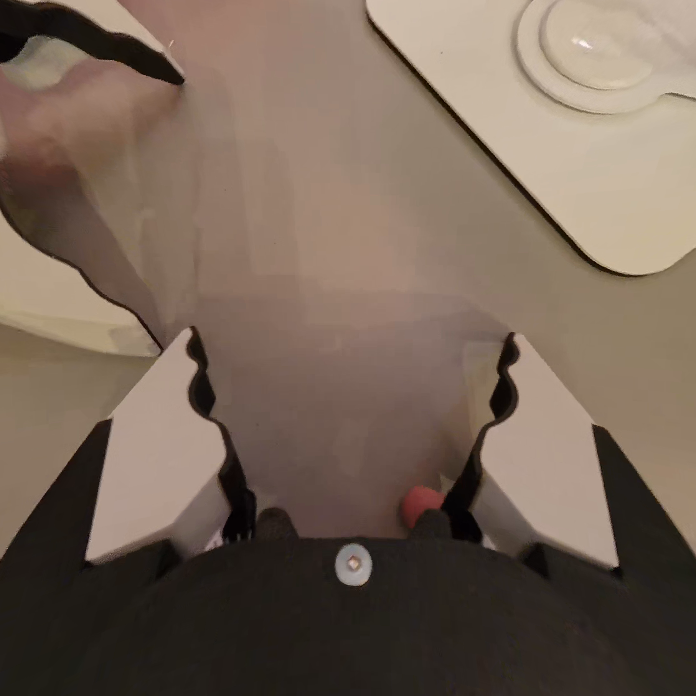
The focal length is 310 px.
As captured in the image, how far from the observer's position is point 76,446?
5.32 inches

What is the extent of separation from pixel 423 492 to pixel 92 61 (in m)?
0.283

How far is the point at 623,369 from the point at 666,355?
22 mm

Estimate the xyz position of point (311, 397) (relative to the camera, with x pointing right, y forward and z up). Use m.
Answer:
(-0.016, 0.139, -0.023)

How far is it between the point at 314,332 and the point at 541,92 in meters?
0.176

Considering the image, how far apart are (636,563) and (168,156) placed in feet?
0.746

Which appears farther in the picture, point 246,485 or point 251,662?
point 246,485

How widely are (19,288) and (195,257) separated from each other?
0.066 meters

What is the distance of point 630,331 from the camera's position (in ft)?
0.469

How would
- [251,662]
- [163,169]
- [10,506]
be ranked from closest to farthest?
1. [251,662]
2. [10,506]
3. [163,169]

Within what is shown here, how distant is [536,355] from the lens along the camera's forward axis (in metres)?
0.106

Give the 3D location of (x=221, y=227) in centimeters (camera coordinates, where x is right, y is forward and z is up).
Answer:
(-6.2, 15.6, 5.9)

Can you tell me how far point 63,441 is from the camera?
0.136 m

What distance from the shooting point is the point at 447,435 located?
0.442 ft

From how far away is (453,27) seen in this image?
0.571ft

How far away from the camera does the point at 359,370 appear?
0.141 meters

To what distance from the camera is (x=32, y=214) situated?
0.517ft

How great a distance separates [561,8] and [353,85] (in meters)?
0.117

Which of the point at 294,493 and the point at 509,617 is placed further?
the point at 294,493

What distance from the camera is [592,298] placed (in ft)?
0.480

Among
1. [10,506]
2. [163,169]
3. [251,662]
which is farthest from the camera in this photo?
[163,169]

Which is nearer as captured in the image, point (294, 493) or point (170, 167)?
point (294, 493)

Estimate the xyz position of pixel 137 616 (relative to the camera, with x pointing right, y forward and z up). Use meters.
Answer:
(-0.030, 0.044, -0.038)
